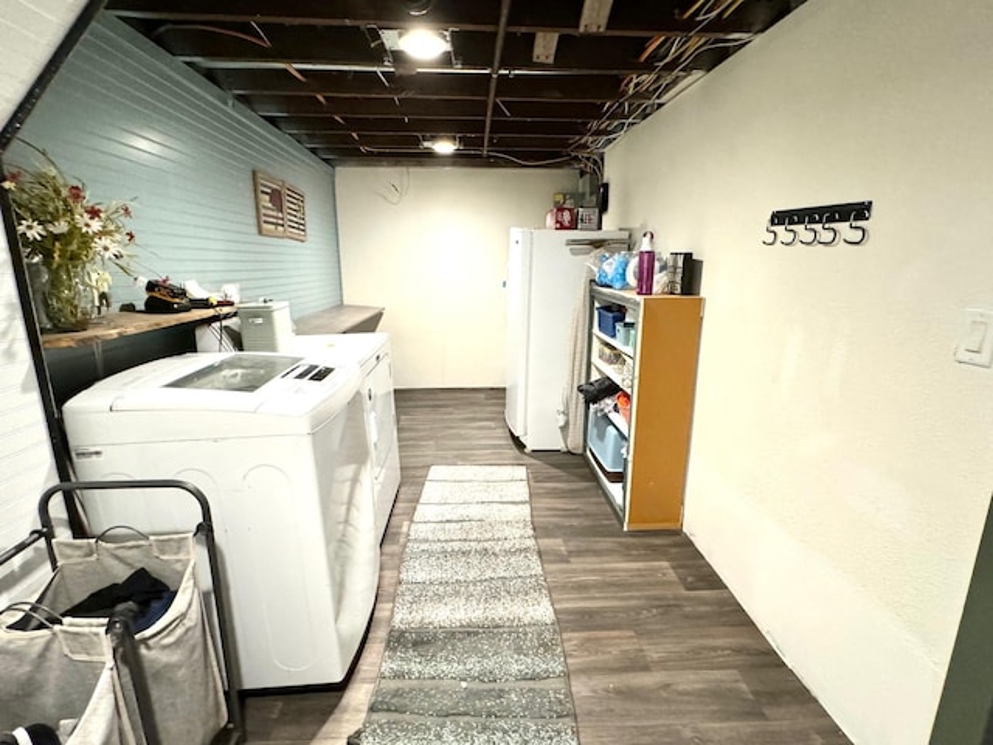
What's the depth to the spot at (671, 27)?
I'd say 6.7 feet.
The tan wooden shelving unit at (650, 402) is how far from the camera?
8.5 feet, roughly.
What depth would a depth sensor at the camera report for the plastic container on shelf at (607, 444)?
It's about 10.0 feet away.
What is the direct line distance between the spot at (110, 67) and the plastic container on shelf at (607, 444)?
Around 8.8 feet, point to point.
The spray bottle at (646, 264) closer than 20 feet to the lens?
yes
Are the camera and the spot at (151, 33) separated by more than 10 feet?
no
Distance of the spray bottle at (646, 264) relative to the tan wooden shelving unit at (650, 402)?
Looks like 2.1 feet.
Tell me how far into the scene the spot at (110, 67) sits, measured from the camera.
Estimated at 6.3 feet.
